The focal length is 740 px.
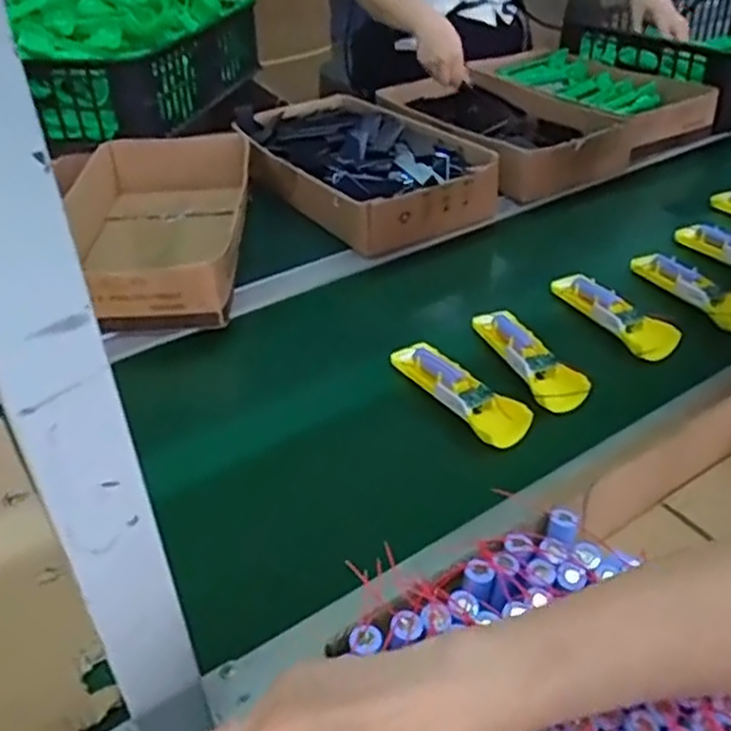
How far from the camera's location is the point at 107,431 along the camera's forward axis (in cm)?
31.2

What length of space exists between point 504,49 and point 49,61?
2.496 feet

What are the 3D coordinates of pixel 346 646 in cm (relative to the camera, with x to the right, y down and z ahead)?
(-1.0, 15.7, 41.6)

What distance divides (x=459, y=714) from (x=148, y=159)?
0.93 m

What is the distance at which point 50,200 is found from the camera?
0.25 m

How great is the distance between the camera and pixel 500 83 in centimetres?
121.3

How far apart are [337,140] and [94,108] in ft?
1.18

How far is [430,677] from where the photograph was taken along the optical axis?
33.1 cm

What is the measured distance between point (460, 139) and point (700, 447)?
56.4cm

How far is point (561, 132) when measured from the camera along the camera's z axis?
1.18 metres

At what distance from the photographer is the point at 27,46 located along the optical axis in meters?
1.03

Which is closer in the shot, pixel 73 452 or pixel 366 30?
pixel 73 452

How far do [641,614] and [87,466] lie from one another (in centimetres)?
24.9

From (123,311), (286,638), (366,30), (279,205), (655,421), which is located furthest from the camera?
(366,30)

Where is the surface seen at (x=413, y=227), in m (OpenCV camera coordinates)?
(0.060, -0.174, 0.937)

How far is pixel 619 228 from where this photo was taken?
1142 mm

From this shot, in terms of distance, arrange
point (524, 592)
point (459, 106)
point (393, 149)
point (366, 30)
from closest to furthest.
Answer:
1. point (524, 592)
2. point (393, 149)
3. point (459, 106)
4. point (366, 30)

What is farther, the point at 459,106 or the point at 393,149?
the point at 459,106

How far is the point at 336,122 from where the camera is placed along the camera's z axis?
3.537 ft

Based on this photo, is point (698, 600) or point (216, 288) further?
point (216, 288)

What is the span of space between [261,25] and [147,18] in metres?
1.69

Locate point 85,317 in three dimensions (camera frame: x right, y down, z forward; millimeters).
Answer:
(-106, -18, 282)

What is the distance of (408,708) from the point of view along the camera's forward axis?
0.32m
